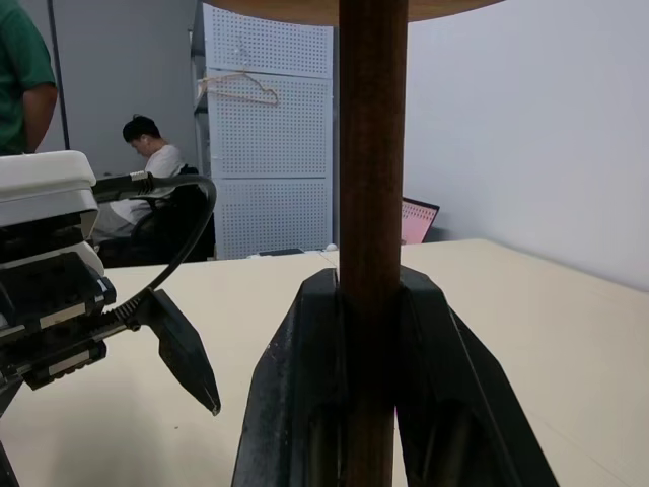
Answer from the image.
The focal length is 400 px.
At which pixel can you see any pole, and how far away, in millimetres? 372,153, 72 mm
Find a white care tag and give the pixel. Not found
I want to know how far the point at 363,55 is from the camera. 71 mm
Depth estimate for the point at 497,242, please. 840 mm
